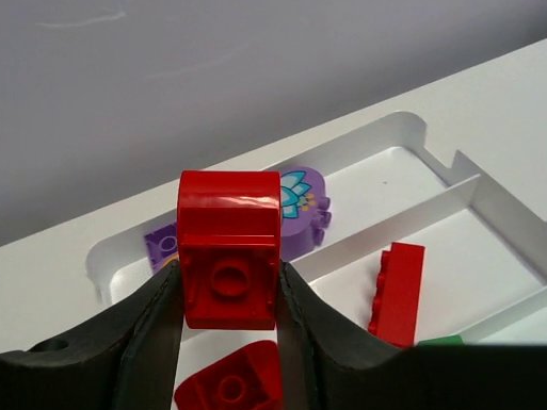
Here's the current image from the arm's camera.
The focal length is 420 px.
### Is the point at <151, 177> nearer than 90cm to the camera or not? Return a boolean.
True

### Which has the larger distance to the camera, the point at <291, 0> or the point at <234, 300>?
point at <291, 0>

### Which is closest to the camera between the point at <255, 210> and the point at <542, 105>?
point at <255, 210>

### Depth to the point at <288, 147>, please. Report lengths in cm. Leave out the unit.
37.2

